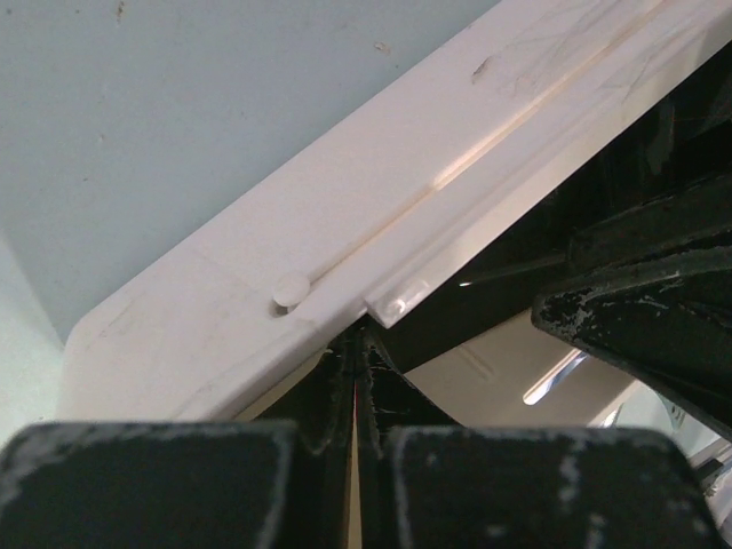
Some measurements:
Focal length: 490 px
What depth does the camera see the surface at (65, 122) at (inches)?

3.7 in.

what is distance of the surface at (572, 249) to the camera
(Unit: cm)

14.3 cm.

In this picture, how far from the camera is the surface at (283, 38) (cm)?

10.8 cm.

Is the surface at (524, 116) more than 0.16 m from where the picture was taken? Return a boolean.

False

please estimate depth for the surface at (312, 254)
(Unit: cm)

9.0 cm.

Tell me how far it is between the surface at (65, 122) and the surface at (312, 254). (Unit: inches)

2.2 in.

